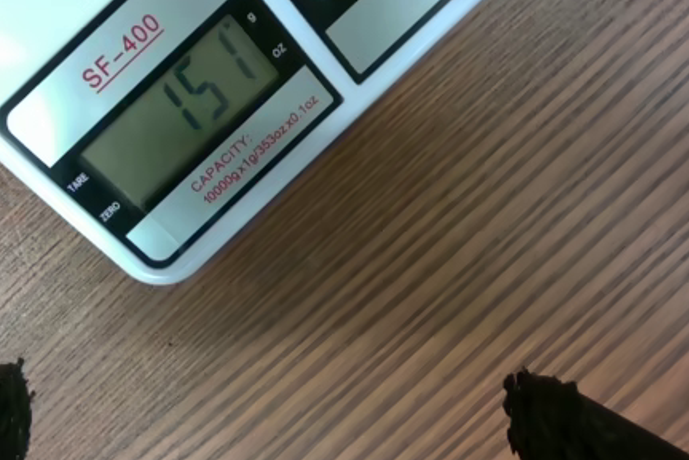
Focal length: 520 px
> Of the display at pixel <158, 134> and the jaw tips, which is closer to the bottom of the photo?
The jaw tips
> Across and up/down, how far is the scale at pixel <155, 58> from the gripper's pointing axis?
Left: 1 inch; up: 2 inches
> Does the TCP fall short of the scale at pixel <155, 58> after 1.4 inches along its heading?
Yes
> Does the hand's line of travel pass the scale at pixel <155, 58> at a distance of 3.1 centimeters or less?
No
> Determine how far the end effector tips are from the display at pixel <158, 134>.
3 inches
